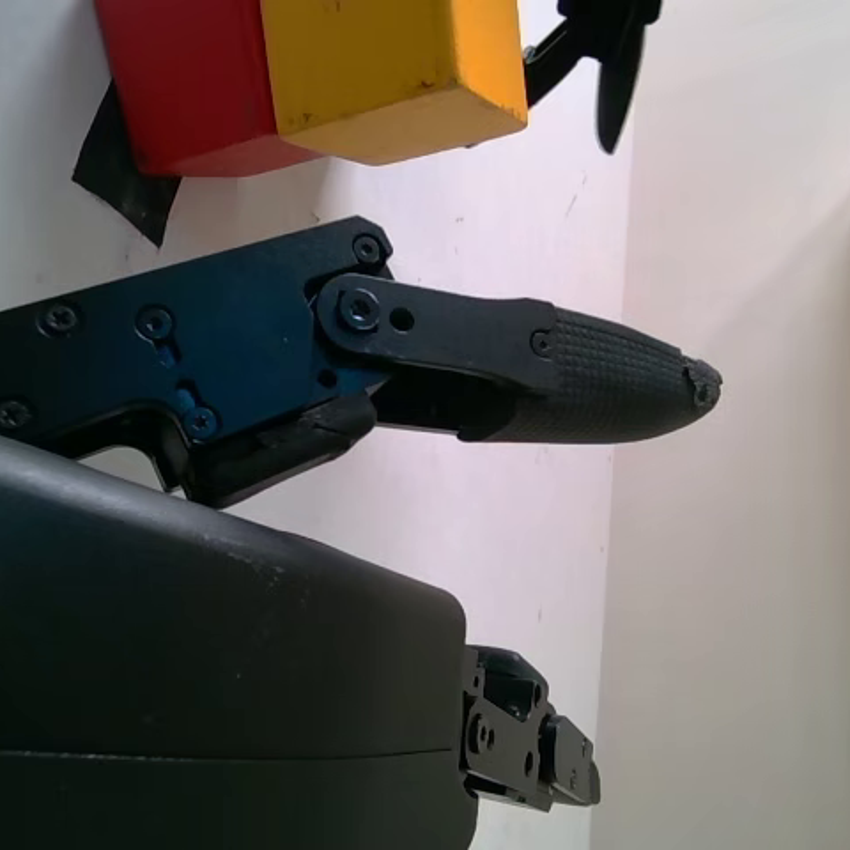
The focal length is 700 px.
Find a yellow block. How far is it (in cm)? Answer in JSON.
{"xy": [379, 80], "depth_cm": 13.5}
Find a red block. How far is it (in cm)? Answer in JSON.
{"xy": [186, 57], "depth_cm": 15.8}
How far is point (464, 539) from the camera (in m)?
0.329
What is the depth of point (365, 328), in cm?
8.8
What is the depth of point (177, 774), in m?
0.062
